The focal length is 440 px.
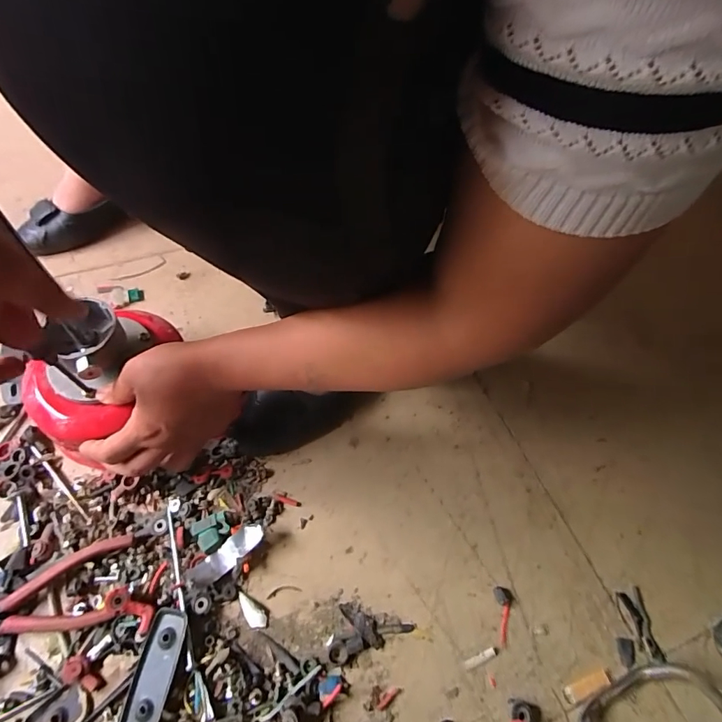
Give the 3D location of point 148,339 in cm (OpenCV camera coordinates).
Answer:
(-20.3, -2.1, 41.7)

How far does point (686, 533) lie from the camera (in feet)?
1.429

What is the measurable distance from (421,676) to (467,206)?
1.190ft

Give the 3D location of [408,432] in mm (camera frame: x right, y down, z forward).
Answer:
(49, 75, 467)

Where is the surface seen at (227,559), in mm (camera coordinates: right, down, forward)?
(-114, 169, 381)

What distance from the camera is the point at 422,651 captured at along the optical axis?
1.211ft

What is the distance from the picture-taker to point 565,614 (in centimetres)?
38.8

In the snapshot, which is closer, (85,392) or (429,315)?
(429,315)

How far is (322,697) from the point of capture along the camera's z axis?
1.123 feet

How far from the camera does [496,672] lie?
0.365 metres

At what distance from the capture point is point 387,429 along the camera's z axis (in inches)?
18.51

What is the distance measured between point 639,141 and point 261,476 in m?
0.395

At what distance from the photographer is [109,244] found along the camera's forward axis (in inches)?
22.26

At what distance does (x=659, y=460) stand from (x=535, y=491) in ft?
0.500

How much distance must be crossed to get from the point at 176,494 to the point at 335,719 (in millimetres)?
222

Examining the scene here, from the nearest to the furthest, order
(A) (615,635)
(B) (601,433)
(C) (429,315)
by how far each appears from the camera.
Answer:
(C) (429,315) < (A) (615,635) < (B) (601,433)

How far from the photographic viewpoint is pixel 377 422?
0.473 meters

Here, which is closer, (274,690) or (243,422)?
(274,690)

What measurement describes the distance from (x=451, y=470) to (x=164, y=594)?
0.279 m

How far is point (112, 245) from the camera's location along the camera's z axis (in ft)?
1.858

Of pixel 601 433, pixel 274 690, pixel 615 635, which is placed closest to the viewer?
pixel 274 690

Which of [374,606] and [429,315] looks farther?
[374,606]

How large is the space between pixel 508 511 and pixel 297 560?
203 mm
